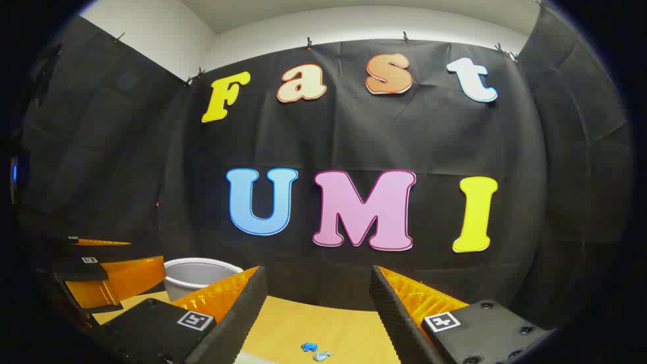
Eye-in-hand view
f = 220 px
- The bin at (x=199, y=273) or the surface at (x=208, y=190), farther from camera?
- The surface at (x=208, y=190)
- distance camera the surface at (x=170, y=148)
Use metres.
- 0.82 metres
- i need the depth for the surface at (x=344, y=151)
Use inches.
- 27 inches
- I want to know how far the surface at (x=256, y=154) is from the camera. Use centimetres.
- 77 centimetres
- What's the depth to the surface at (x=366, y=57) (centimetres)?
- 76 centimetres
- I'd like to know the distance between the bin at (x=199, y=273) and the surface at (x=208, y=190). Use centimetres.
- 42 centimetres
